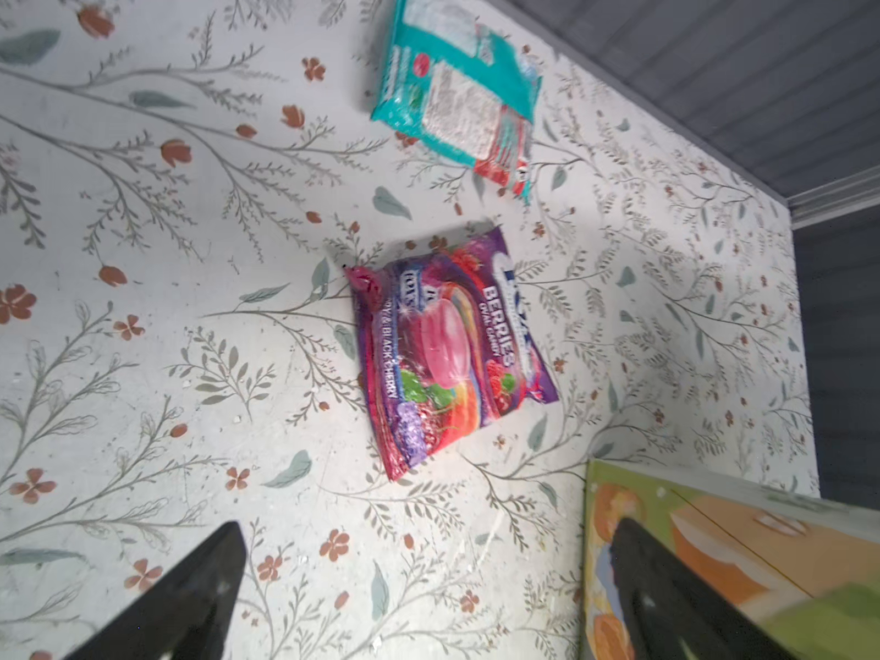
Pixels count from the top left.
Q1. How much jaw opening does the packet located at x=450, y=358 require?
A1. Roughly 12.0 cm.

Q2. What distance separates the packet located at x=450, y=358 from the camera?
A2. Roughly 23.3 cm.

